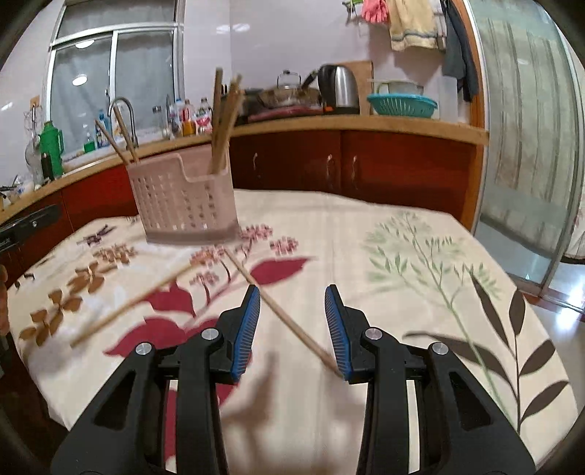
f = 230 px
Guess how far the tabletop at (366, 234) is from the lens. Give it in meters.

0.331 m

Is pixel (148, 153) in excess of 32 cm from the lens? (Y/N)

Y

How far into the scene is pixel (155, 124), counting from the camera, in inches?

50.2 in

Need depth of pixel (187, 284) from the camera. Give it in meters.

0.247 m

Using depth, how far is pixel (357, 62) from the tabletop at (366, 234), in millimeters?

1083 mm

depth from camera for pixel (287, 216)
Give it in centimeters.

41.7 cm

